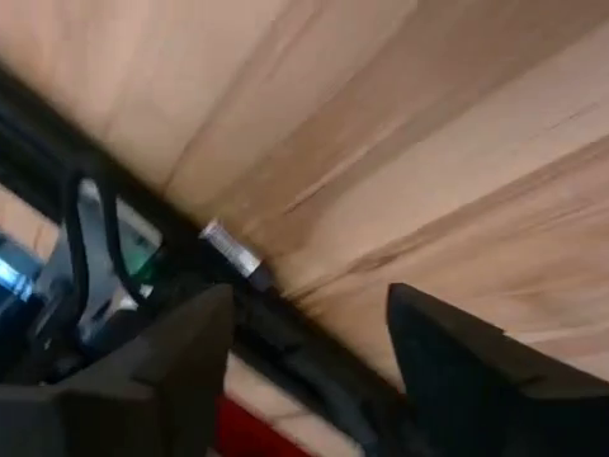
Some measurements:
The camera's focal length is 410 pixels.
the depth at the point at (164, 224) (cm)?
The depth of the point at (164, 224) is 21cm.
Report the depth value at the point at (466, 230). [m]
In camera coordinates, the point at (466, 230) has a depth of 0.17m.
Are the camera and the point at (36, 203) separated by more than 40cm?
No.
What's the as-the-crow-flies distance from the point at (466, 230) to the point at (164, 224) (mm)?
The point at (164, 224) lies at a distance from the point at (466, 230) of about 145mm.
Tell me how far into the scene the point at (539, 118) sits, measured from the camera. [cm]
The camera sees the point at (539, 118) at a depth of 13cm.
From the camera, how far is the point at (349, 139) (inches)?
The point at (349, 139) lies at roughly 6in from the camera.
